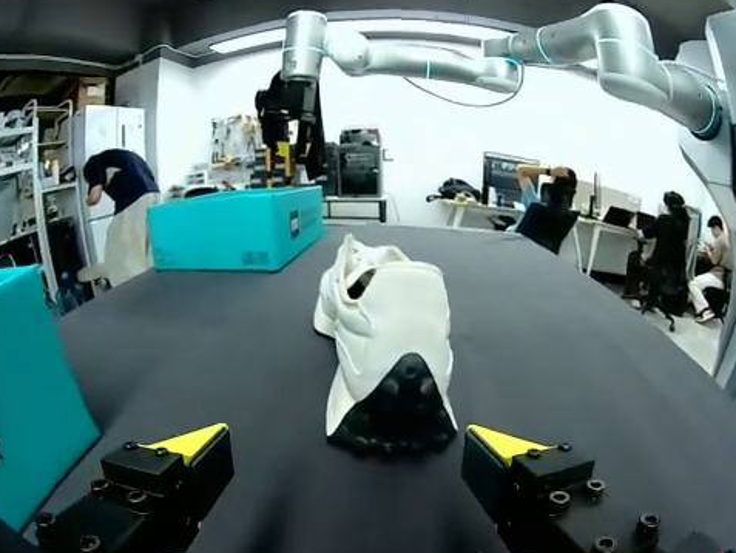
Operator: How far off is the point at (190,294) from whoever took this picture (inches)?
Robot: 18.2 in.
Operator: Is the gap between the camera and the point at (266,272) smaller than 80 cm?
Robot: yes
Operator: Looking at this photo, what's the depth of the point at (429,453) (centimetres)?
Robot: Close to 19.1 cm.
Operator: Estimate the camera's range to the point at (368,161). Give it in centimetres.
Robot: It's 278.1 cm away.
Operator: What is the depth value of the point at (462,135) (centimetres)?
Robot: I'd say 296.4 cm.
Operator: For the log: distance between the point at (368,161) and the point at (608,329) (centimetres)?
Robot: Just about 266.8 cm.
